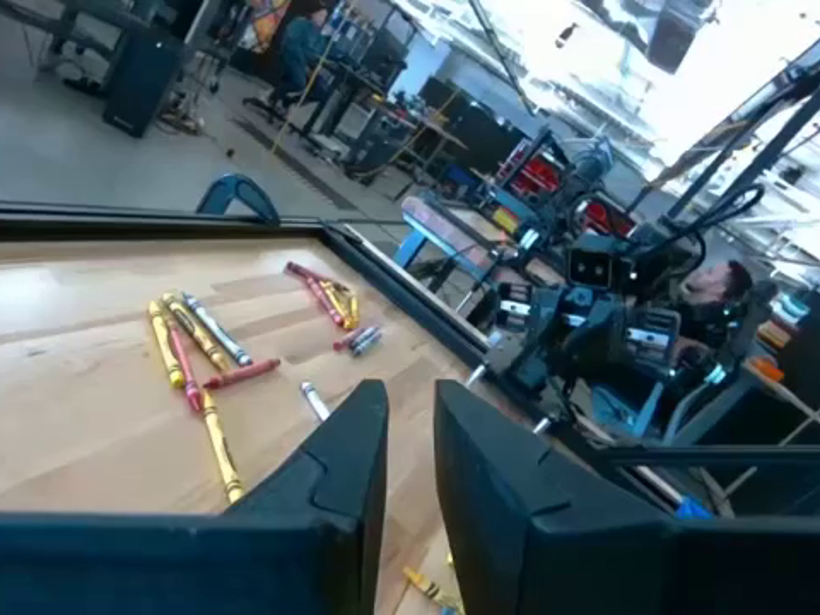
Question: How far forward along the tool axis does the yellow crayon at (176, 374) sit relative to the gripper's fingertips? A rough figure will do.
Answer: approximately 24 cm

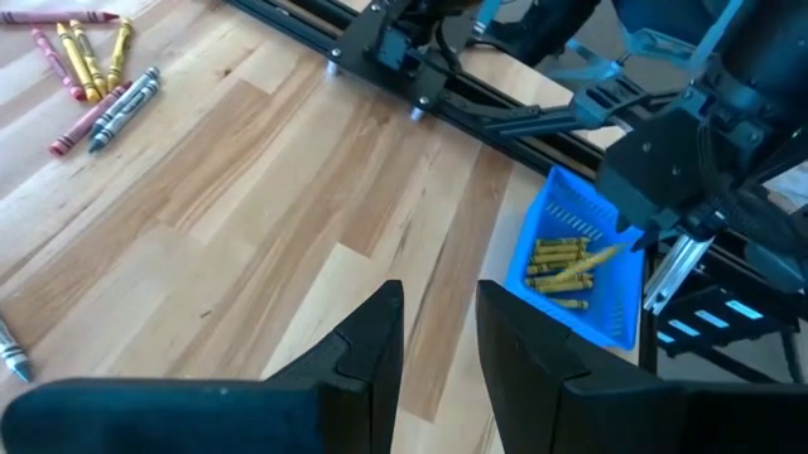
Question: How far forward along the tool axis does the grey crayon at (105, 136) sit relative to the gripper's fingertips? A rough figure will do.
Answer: approximately 24 cm

